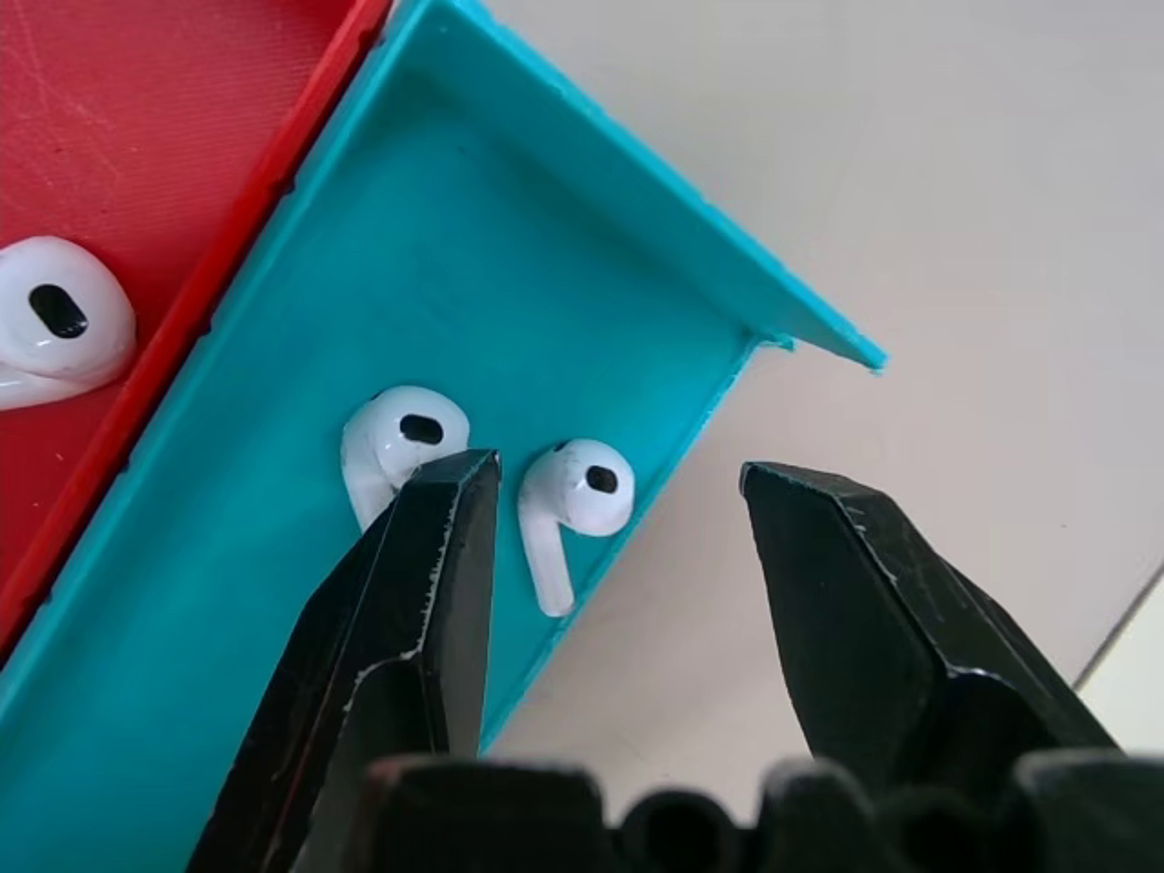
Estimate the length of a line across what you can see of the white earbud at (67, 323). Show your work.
Physical size ≈ 2.0 cm
Edge pixels: (67, 240), (67, 397)
Apparent size = 397 - 240 = 157 px
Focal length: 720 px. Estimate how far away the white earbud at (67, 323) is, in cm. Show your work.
Depth = focal length × physical size / apparent size = 720 × 2.0 / 157 = 9.2 cm
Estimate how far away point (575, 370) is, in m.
0.120
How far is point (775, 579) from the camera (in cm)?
9.3
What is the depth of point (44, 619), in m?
0.076
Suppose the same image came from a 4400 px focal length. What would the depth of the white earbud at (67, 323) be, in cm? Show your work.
Depth = focal length × physical size / apparent size = 4400 × 2.0 / 157 = 56.1 cm
